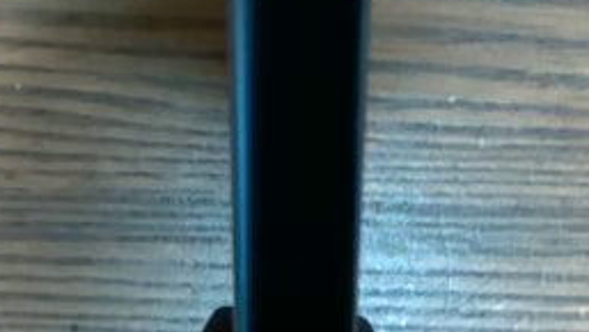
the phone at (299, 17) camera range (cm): 4.7
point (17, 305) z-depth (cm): 13.8
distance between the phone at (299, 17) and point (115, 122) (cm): 8.1
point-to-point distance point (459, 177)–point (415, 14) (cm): 2.9
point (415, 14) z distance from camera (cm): 11.5
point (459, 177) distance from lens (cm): 12.7
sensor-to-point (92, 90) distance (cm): 12.1
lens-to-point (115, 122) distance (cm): 12.3
